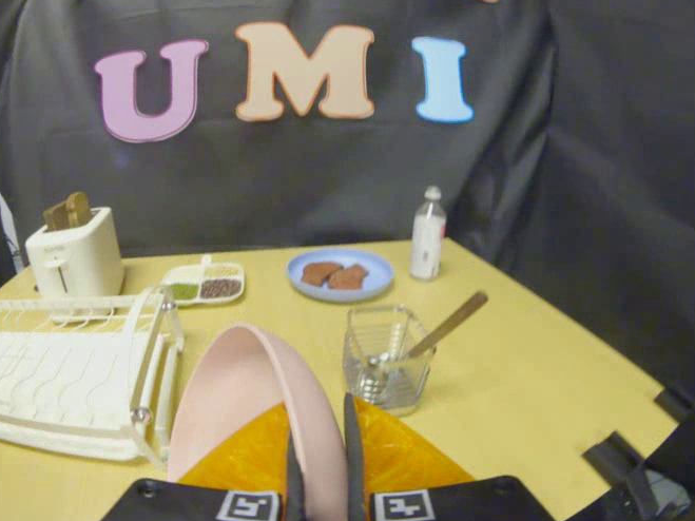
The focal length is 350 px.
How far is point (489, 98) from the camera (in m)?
0.795
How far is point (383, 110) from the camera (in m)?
0.811
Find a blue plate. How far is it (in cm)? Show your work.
Pixel: (344, 256)
Opposite edges: (288, 275), (392, 275)
Apparent size = 392 - 288 = 104 px
Actual size ~ 19.5 cm
Depth = focal length * actual size / apparent size = 350 * 19.5 / 104 = 65.6 cm
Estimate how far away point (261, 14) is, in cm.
64.2
